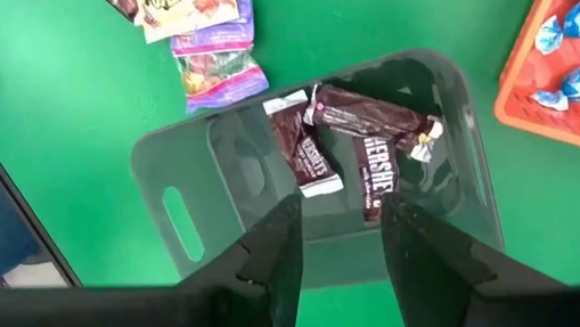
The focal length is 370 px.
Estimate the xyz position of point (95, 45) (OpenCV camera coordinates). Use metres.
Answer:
(-0.157, -0.096, 0.303)

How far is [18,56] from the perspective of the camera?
32.8cm

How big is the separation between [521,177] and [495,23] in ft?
0.340

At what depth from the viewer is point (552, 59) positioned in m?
0.214

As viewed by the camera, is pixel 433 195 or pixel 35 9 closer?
pixel 433 195

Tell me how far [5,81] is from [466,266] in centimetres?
41.1

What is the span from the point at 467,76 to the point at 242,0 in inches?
6.20

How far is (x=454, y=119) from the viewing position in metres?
0.239

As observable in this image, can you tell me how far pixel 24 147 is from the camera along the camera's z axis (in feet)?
1.189

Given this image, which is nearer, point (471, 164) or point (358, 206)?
point (471, 164)

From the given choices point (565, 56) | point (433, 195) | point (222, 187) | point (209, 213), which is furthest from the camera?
point (222, 187)

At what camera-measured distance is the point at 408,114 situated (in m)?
0.237

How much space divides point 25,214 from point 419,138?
39.8cm

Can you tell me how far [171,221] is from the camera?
0.250 metres

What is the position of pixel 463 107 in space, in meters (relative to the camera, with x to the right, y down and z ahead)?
(0.084, -0.027, 0.176)

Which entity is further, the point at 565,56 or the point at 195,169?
the point at 195,169

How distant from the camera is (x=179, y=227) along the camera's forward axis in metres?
0.269

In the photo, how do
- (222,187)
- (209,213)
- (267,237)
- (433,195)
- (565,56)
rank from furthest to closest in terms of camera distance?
(222,187)
(209,213)
(433,195)
(565,56)
(267,237)

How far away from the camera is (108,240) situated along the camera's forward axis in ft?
1.227

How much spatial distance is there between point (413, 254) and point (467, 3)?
0.201 m

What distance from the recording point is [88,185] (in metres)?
0.356

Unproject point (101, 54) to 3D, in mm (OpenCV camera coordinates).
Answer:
(-152, -89, 304)

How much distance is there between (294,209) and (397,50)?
18.5cm
